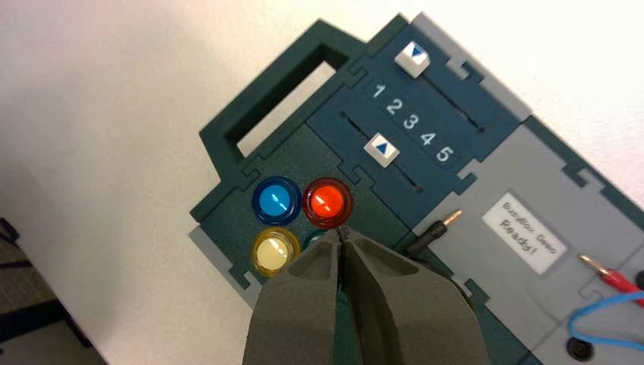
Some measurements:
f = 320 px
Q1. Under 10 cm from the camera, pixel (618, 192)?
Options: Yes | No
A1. No

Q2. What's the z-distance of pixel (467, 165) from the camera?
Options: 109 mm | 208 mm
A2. 208 mm

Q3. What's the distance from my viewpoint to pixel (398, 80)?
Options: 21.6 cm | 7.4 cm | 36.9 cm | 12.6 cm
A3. 21.6 cm

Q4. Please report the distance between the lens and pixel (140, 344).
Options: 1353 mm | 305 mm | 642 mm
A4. 305 mm

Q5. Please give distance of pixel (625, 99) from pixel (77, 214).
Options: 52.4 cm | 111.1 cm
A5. 52.4 cm

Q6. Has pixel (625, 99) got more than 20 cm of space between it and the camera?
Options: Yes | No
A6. Yes

